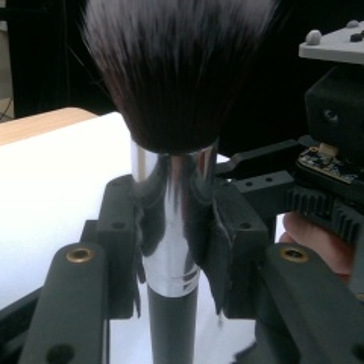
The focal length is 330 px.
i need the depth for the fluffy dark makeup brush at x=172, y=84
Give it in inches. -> 2.6 inches.
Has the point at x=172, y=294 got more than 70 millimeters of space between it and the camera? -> Yes.
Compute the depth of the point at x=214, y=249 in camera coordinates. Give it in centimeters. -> 8.7 centimeters.
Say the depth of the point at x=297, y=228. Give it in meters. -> 0.184 meters.
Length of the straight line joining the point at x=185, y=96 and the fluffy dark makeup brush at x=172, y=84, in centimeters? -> 0.4 centimeters.
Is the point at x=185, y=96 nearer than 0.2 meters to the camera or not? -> Yes.
